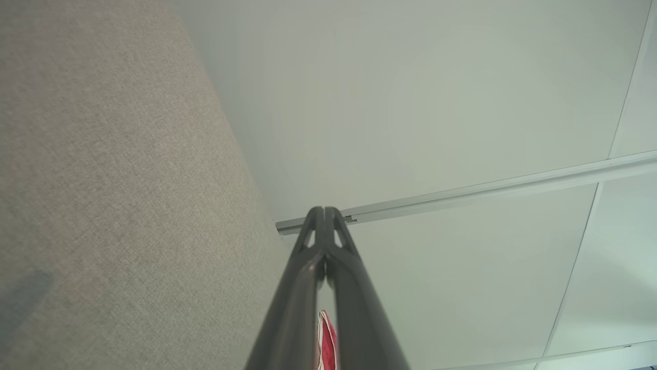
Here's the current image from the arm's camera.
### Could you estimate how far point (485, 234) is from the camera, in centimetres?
Estimated at 67.2 centimetres.

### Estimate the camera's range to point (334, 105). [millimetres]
Point (334, 105) sits about 563 millimetres away.

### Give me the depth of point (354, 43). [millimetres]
About 491 millimetres.

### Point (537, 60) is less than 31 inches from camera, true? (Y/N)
Y

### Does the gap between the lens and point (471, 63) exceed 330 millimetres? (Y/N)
Y

